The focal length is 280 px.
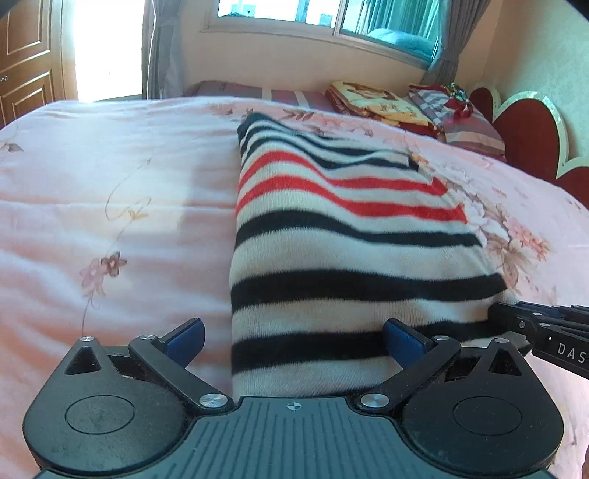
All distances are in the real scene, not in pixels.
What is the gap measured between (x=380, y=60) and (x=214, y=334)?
6.477 ft

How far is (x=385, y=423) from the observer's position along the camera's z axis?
0.05 meters

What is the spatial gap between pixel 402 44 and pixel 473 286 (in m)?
2.33

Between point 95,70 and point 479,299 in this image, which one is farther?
point 95,70

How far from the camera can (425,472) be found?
0.118 feet

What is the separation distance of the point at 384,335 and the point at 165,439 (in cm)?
12.5

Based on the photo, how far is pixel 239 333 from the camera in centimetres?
14.4

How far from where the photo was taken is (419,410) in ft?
0.18

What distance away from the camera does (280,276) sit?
0.508ft

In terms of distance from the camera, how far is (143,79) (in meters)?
1.25

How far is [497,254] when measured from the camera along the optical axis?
0.27m

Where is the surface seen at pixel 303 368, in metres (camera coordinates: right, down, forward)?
(0.004, 0.056, 0.128)

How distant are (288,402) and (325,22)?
2016 millimetres

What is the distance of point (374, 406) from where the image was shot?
6.0 centimetres

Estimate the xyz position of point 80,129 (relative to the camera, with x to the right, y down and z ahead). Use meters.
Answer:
(-0.308, -0.179, 0.269)

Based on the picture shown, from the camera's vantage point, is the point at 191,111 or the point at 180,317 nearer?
the point at 180,317

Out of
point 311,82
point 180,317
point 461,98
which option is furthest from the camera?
point 311,82

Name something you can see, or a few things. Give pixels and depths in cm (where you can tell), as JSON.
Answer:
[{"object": "pink floral bedspread", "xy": [110, 206], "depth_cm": 19.7}, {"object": "folded striped sweater", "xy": [342, 236], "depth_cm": 18.0}, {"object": "headboard", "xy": [530, 136]}]
